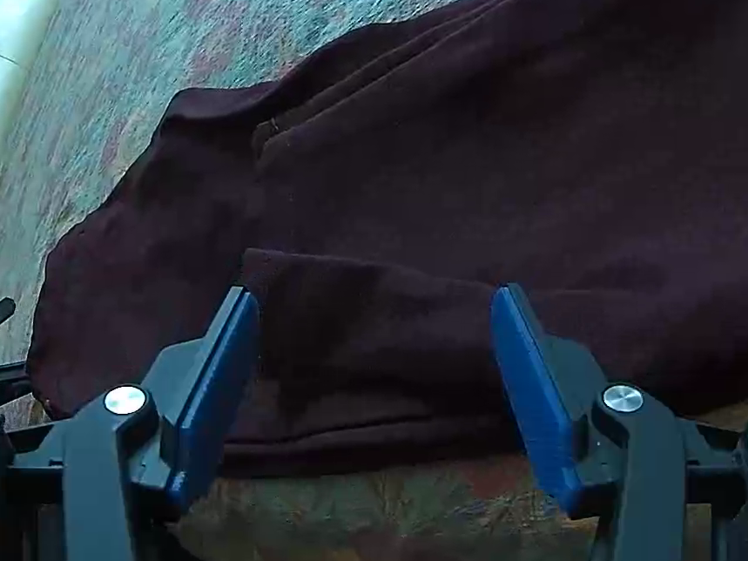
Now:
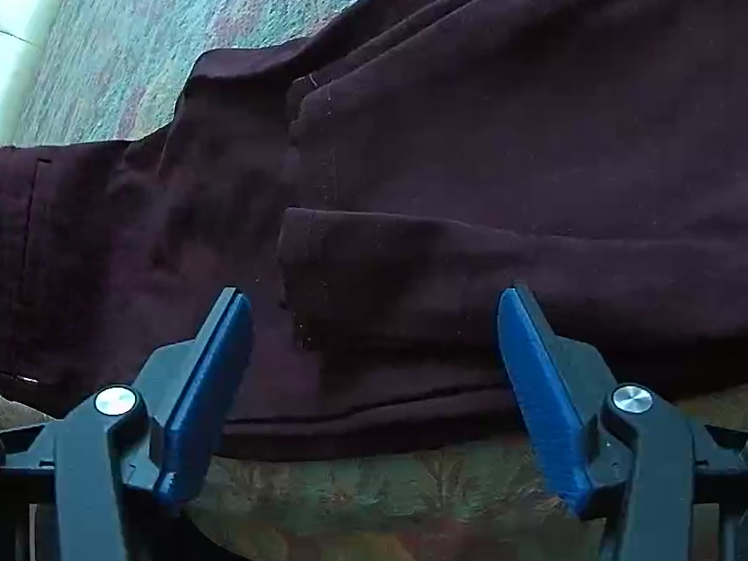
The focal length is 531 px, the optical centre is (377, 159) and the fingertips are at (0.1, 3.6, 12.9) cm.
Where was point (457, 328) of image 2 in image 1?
[395, 364]
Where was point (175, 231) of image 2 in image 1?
[152, 261]
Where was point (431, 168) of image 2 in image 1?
[378, 214]
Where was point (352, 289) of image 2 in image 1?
[299, 327]
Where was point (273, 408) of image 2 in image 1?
[240, 429]
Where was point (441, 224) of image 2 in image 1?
[382, 268]
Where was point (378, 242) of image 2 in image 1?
[324, 284]
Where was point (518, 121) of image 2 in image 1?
[452, 174]
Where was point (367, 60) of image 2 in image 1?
[323, 109]
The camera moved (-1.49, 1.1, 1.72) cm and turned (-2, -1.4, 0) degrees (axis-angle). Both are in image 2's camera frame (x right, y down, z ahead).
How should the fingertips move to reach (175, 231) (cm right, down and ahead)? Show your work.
In image 1: (152, 261)
Lens distortion: too large to triangulate
Estimated depth: about 29.0 cm
Right of the camera: about -11.7 cm
Down from the camera: about 4.1 cm
Offset = (right, down, depth) - fingertips = (-11.7, 4.1, 29.0) - (0.1, 3.6, 12.9) = (-11.8, 0.5, 16.1) cm
Would closing now pinch that exact spot? no
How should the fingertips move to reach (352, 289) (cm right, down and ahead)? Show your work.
In image 1: (299, 327)
Lens distortion: too large to triangulate
Estimated depth: about 16.9 cm
Right of the camera = (x - centre x) * depth / focal length = (352 - 377) * 16.9 / 531 = -0.8 cm
Down from the camera = (y - centre y) * depth / focal length = (289 - 159) * 16.9 / 531 = 4.1 cm
Offset = (right, down, depth) - fingertips = (-0.8, 4.1, 16.9) - (0.1, 3.6, 12.9) = (-0.9, 0.5, 4.0) cm
Would closing now pinch that exact spot? no
